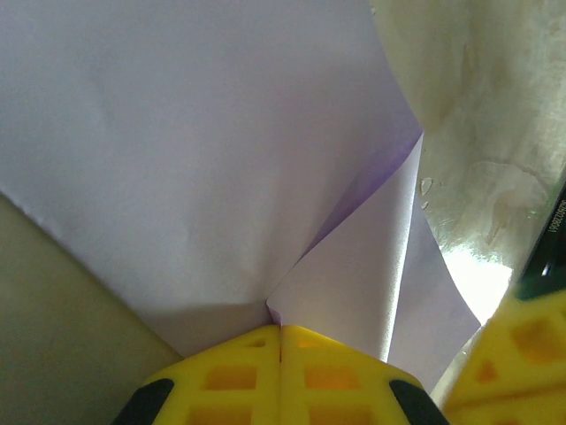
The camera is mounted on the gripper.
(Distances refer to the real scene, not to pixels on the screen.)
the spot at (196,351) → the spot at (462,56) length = 15 cm.
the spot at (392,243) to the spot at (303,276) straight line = 4 cm.
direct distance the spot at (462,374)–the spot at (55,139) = 10 cm.
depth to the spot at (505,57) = 17 cm.
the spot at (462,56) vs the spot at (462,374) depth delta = 5 cm.
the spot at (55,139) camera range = 5 cm.
